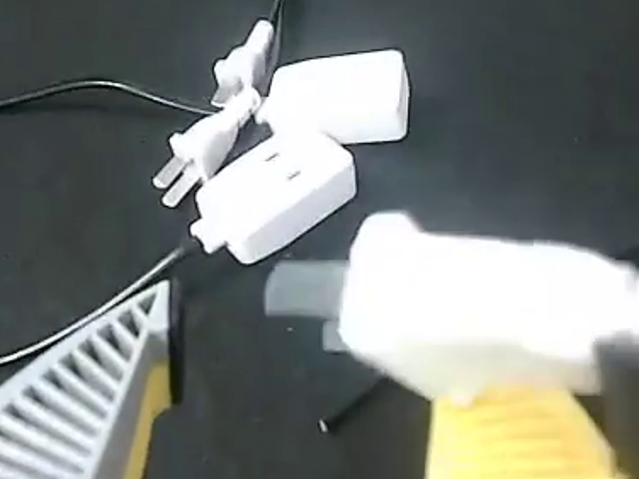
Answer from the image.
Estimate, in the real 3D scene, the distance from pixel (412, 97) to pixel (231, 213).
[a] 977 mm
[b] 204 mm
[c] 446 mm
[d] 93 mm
[d] 93 mm
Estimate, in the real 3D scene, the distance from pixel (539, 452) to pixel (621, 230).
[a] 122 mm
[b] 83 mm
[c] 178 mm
[c] 178 mm
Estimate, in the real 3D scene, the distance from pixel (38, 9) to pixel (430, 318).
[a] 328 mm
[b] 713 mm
[a] 328 mm
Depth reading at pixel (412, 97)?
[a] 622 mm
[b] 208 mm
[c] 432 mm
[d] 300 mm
[d] 300 mm
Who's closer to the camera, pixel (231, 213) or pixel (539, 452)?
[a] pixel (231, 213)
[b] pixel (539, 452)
[b] pixel (539, 452)
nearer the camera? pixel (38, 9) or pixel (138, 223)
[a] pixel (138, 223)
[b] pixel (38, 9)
[a] pixel (138, 223)
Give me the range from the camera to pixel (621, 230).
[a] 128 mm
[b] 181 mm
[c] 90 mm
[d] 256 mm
[d] 256 mm
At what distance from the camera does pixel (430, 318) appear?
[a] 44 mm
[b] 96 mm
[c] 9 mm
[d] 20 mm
[b] 96 mm
